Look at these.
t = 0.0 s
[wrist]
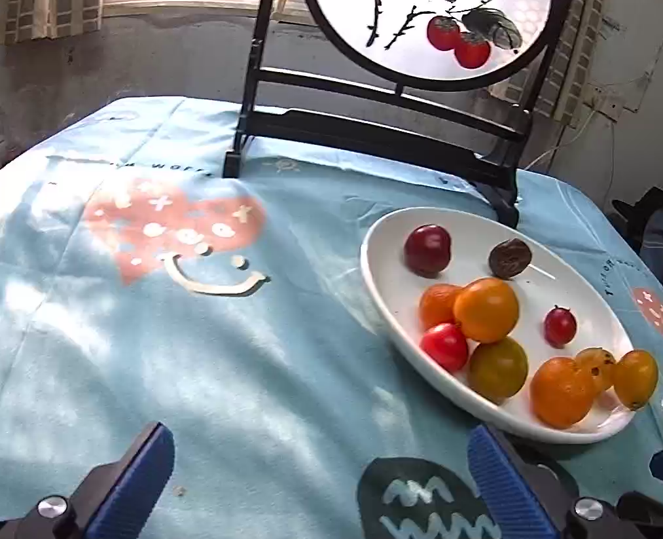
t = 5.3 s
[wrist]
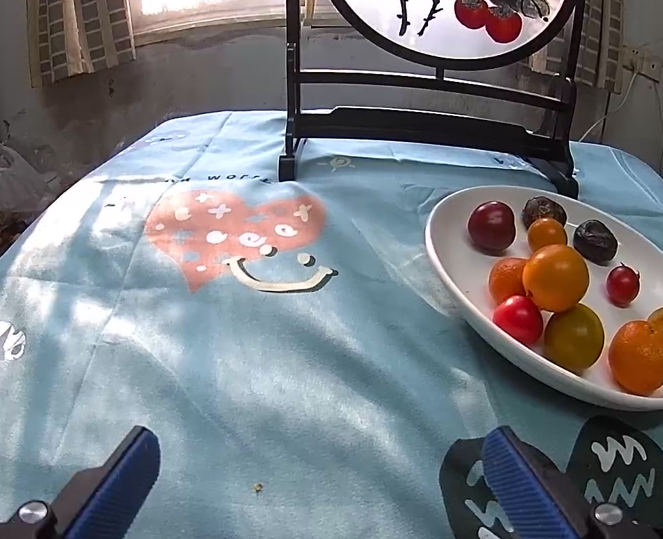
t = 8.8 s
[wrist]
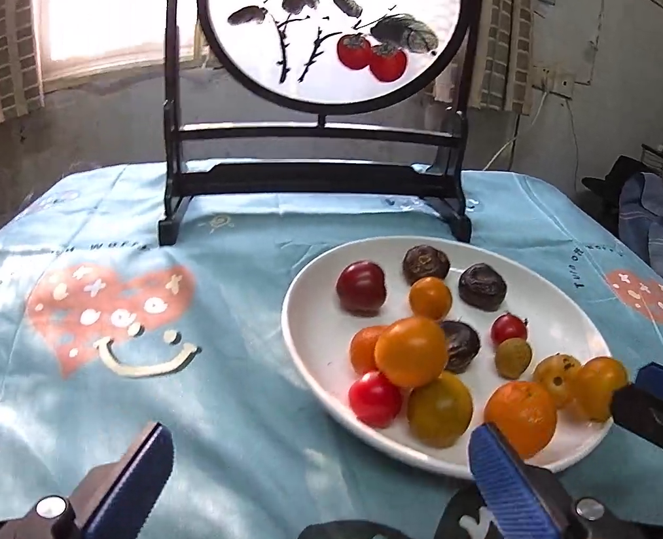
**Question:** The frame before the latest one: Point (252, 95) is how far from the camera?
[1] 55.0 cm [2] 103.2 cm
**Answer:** 2

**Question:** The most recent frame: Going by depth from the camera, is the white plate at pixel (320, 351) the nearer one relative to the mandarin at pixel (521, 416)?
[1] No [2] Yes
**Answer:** 1

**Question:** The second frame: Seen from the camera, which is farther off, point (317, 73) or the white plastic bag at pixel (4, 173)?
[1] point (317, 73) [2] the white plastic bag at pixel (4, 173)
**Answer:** 2

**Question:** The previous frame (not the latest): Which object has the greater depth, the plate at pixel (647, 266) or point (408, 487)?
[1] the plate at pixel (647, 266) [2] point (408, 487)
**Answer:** 1

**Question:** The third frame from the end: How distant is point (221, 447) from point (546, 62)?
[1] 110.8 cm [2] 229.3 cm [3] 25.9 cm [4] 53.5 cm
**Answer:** 4

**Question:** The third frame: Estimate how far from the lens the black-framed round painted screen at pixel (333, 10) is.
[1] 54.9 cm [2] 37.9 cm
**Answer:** 2

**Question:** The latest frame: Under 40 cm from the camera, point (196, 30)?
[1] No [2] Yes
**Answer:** 1

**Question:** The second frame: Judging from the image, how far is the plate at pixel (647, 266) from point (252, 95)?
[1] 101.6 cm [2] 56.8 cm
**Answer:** 1

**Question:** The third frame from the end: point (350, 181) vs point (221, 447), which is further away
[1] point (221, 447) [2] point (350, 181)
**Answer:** 2

